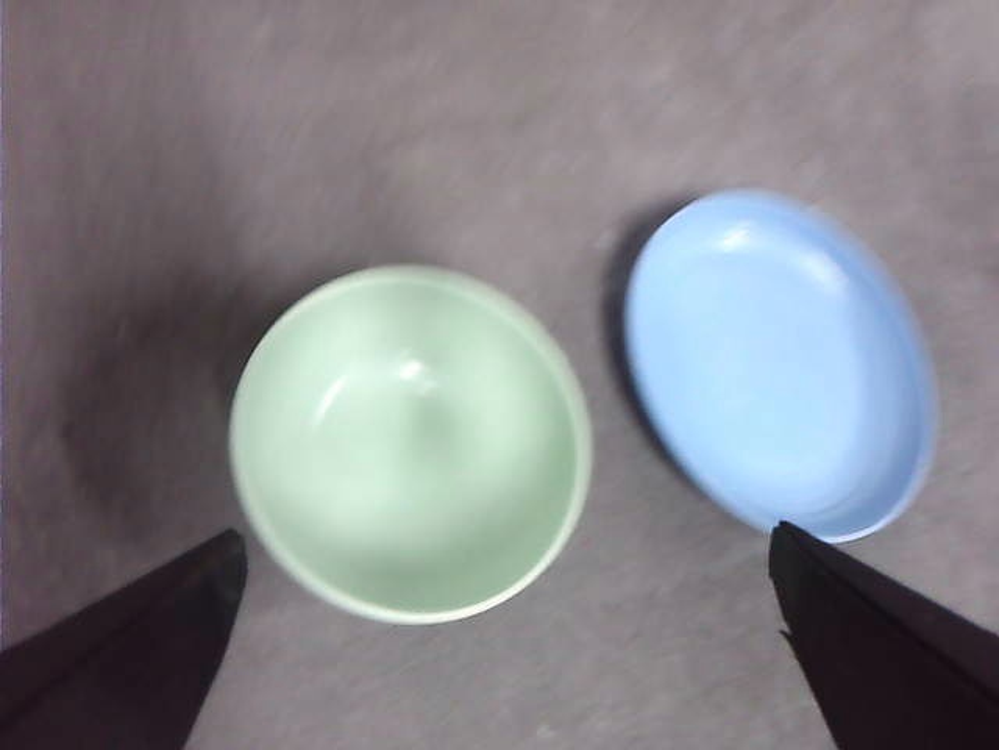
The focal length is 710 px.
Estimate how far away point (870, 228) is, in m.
0.49
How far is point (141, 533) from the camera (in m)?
0.28
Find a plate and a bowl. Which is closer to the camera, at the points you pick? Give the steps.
Plate: pixel (781, 364), depth ≈ 41.0 cm
Bowl: pixel (409, 442), depth ≈ 32.7 cm
Compare the depths: 32.7 < 41.0
Answer: bowl
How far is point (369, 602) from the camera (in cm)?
24.8
